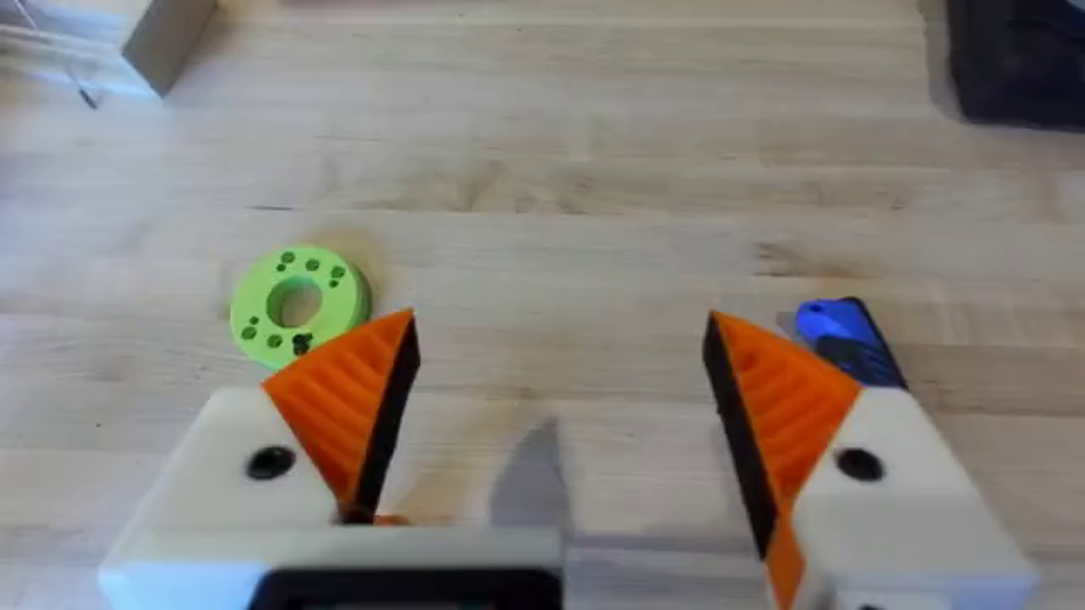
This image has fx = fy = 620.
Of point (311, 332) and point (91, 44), point (91, 44) is higher.
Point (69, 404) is 0.0 inches above the table.
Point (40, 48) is 1.2 inches above the table.
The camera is 15.9 inches above the table.
